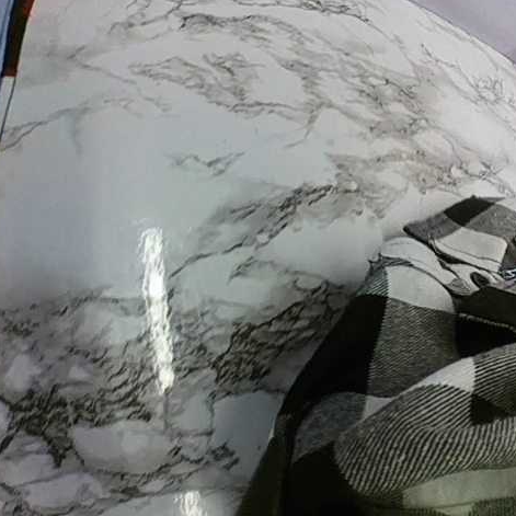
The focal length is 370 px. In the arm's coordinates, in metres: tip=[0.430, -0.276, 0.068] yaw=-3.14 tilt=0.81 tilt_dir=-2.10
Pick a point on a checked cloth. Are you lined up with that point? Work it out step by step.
Checked cloth: at (469, 389)
Going straight down, the gripper lands at: (230, 418)
Error right in the image ≈ 0.032 m
Error up in the image ≈ 0.017 m
Image right, in the arm's axes = (cos(yaw), sin(yaw)) = (cos(-3.14), sin(-3.14)) = (-1.000, -0.002)
Image up, in the arm's axes = (-sin(yaw), cos(yaw)) = (0.002, -1.000)
Move = error right × image right + error up × image up = 0.032 × (-1.000, -0.002) + 0.017 × (0.002, -1.000) = (-0.032, -0.017) m
Goal = tip + move = (0.430, -0.276) + (-0.032, -0.017) = (0.398, -0.293) m
Distance to move = √((-0.032)² + (-0.017)²) = 0.036 m
Lined up (within 0.02 m)? 0.036 ≥ 0.02, so no
